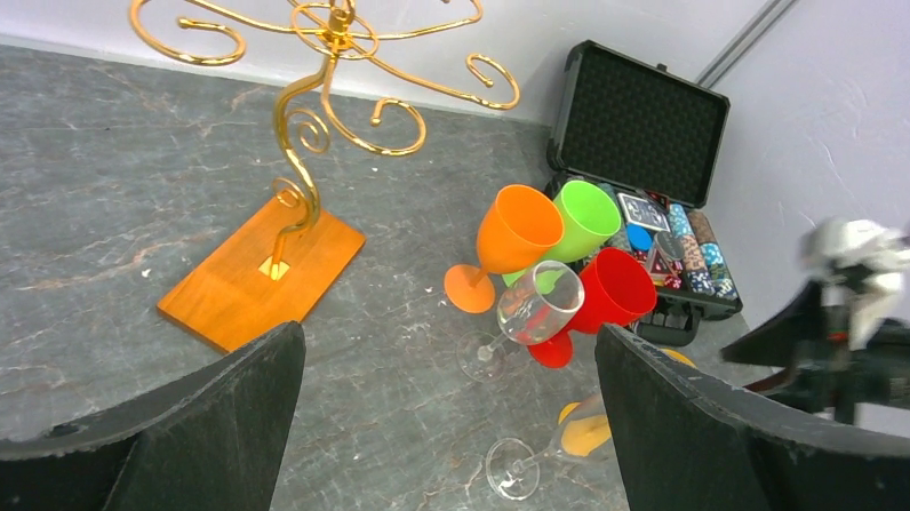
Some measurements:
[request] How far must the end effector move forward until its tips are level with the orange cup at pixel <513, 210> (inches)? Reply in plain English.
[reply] The along-axis distance from the fingertips to the orange cup at pixel <513, 210> works out to 13.3 inches.
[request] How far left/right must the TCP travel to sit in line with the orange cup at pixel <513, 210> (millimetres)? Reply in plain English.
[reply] With respect to the gripper tips, the lateral displacement of the orange cup at pixel <513, 210> is 67 millimetres to the right.
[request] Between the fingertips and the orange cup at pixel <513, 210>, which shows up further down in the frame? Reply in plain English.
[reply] The fingertips are further down in the frame.
